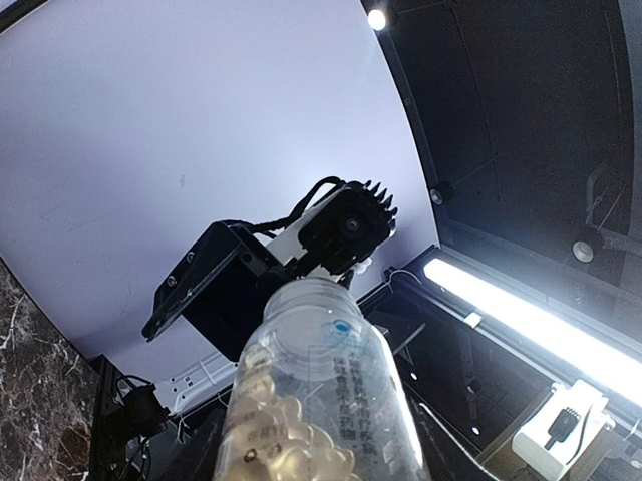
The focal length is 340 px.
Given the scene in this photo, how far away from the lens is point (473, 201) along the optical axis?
3.070 metres

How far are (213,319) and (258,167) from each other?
1.782 feet

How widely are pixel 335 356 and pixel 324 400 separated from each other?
1.6 cm

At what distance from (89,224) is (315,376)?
68.9cm

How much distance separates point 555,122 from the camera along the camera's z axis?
2.040 m

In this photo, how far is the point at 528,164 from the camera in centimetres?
247.8

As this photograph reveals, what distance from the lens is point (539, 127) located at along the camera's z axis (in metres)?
2.200

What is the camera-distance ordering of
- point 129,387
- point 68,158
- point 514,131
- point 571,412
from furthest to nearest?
1. point 514,131
2. point 129,387
3. point 68,158
4. point 571,412

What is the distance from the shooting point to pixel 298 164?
74.2 cm

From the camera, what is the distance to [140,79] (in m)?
0.554

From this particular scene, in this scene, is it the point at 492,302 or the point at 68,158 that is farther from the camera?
the point at 492,302

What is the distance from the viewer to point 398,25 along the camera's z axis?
2.262 metres

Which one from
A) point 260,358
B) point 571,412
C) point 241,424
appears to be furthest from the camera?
point 571,412

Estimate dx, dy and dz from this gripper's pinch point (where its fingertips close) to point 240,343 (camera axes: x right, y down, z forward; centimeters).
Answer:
(-4.8, 1.1, 11.8)

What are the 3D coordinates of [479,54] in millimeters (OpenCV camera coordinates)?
(1389, -1553, 2330)

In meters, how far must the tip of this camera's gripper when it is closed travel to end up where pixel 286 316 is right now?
0.036

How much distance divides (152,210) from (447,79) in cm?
275.4

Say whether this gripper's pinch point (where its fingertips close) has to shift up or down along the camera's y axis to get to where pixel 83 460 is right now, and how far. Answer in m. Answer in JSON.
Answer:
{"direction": "down", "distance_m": 0.293}

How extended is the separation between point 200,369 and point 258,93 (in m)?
0.540

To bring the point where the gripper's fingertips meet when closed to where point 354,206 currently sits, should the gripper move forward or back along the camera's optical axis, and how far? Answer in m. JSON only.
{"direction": "forward", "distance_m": 0.086}

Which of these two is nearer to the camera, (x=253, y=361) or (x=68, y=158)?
(x=253, y=361)

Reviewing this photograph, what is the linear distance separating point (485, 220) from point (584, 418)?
3.169 meters

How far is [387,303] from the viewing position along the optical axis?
3.105 ft

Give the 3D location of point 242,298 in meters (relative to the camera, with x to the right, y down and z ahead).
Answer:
(-0.044, 0.035, 0.210)

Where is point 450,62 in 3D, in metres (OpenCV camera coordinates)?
(1.185, -1.534, 2.509)

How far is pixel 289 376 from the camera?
0.077m

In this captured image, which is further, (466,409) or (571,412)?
(466,409)
